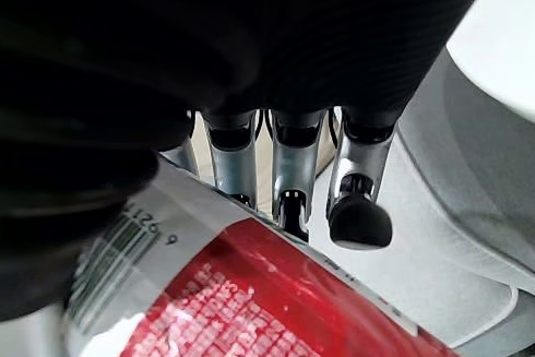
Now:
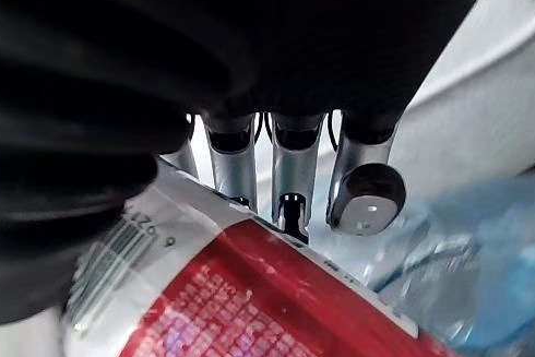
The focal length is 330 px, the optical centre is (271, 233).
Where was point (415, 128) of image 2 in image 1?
[486, 338]
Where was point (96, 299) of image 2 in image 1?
moved
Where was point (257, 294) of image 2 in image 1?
moved
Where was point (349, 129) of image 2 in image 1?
on the gripper
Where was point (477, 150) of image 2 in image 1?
[529, 333]
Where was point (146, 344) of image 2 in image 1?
moved
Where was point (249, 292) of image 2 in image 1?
moved
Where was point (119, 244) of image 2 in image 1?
moved
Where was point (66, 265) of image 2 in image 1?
on the gripper
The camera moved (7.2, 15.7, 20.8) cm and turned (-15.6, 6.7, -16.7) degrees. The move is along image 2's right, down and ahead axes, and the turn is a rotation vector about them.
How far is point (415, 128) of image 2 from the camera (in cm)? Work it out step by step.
Same point in image 1: (486, 338)
Lens distortion: small
With the camera's turn undone = (486, 338) rotated by (15.6, -6.7, 16.7) degrees = (402, 287)
Shift in y = 287 − 128 = 159 px
Pixels from centre = 287 − 233 = 54 px
Depth = (focal length × move down − pixels from centre × move ahead) ÷ shift = (330 × 15.7 − 54 × 20.8) ÷ 159 = (5181 − 1123.2) ÷ 159 = 4057.8 ÷ 159 = 25.5 cm
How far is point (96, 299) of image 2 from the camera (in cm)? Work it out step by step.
Same point in image 1: it moved, so can't triangulate
Estimated depth ≈ 7.4 cm
